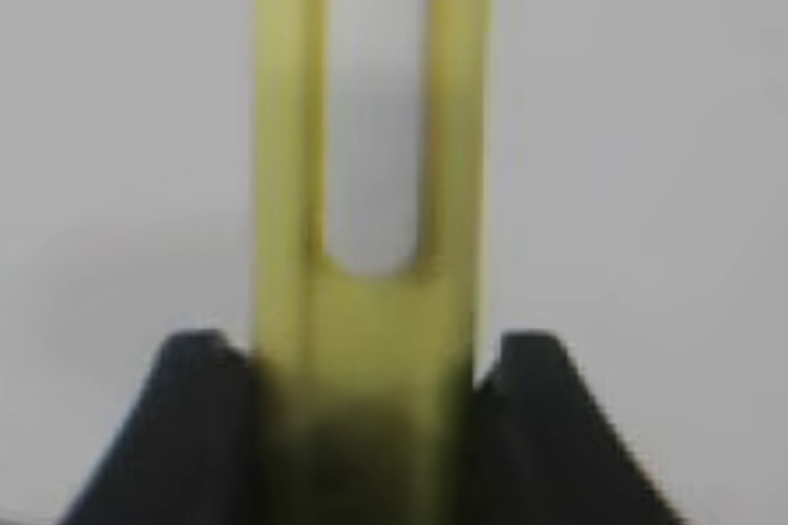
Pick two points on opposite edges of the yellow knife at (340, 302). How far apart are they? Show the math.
Physical size ≈ 1.4 cm
Edge pixels: (254, 302), (478, 304)
Size in pixels = √((478 − 254)² + (304 − 302)²) = 224 px
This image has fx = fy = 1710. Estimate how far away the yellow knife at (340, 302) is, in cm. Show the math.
Distance from the camera = focal length × physical size / size in pixels = 1710 × 1.4 / 224 = 10.7 cm
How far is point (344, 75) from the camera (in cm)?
10.6
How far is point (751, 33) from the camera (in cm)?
46.1
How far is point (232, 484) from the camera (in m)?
0.095
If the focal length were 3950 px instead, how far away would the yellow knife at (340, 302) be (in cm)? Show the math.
Distance from the camera = focal length × physical size / size in pixels = 3950 × 1.4 / 224 = 24.7 cm
